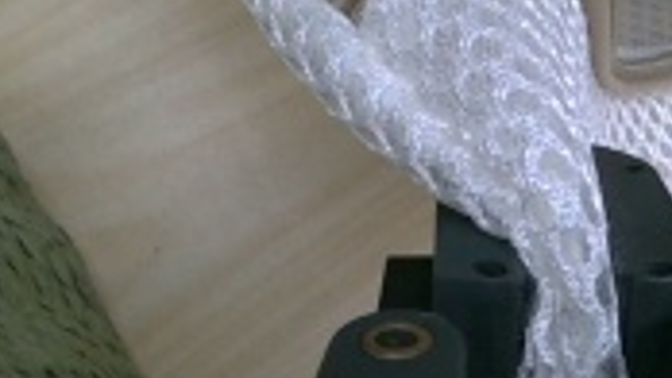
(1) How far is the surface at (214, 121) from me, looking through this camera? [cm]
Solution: 19.0 cm
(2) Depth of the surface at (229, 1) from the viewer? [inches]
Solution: 7.7 in
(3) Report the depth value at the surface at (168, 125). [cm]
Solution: 19.0 cm
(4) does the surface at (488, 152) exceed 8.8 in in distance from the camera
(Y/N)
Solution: N
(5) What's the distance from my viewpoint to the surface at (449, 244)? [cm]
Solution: 8.8 cm
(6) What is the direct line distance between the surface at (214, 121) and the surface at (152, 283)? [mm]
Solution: 37 mm
